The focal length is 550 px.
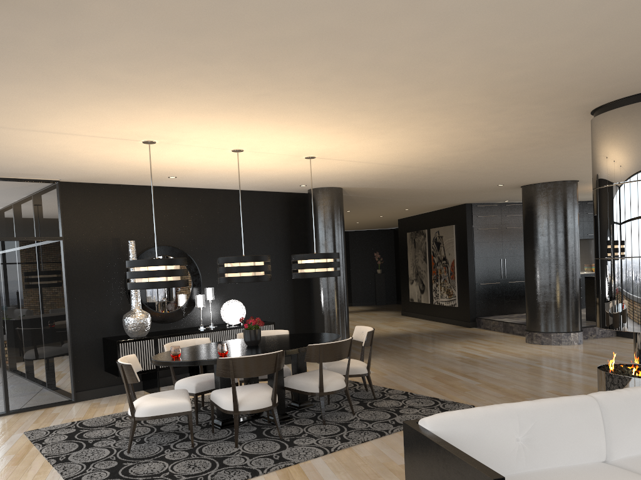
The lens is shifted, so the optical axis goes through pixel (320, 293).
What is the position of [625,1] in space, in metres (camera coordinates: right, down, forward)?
(1.46, -1.40, 2.65)

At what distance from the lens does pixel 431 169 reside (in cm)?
725

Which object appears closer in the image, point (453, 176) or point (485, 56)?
point (485, 56)

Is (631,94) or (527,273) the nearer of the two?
(631,94)

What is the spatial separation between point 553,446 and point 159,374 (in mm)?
5860

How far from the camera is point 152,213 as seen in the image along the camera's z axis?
7449mm

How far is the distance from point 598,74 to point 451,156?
274cm

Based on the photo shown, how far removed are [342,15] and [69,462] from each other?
158 inches

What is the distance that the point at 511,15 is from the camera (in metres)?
2.74

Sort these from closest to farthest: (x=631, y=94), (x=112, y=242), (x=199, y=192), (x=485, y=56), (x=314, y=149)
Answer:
(x=485, y=56) → (x=631, y=94) → (x=314, y=149) → (x=112, y=242) → (x=199, y=192)

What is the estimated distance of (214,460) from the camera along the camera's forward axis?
4.45m

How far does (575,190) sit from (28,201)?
813 centimetres

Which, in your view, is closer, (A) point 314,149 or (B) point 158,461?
(B) point 158,461

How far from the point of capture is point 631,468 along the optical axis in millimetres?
2700

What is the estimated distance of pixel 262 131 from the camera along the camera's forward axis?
189 inches

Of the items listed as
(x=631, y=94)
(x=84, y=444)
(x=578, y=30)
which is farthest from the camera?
(x=84, y=444)

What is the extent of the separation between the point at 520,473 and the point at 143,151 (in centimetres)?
440

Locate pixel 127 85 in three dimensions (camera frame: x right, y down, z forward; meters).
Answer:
(-1.21, -1.30, 3.47)

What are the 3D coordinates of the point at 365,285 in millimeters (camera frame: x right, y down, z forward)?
(1623, -252, 20042)

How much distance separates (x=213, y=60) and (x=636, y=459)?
122 inches

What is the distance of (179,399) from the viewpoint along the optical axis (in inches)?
190

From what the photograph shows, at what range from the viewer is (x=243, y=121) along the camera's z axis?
445 cm

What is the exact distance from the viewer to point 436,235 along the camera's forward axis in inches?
526
